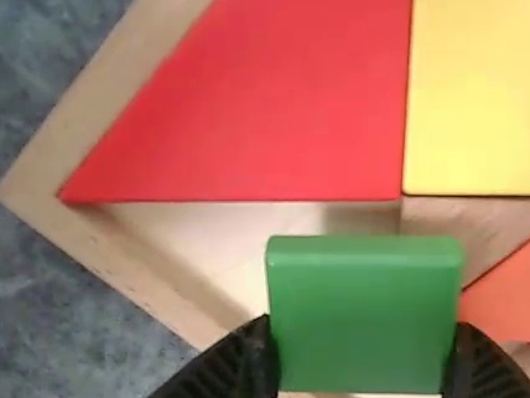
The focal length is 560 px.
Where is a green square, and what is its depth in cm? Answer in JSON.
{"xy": [359, 310], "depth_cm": 10.4}
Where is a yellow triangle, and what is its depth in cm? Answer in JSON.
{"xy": [526, 75], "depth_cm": 9.8}
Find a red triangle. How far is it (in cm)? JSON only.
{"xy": [268, 88], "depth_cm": 9.9}
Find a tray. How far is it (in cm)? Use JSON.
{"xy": [112, 88], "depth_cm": 10.1}
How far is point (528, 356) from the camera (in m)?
0.130
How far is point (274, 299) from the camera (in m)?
0.105
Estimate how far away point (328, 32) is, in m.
0.095
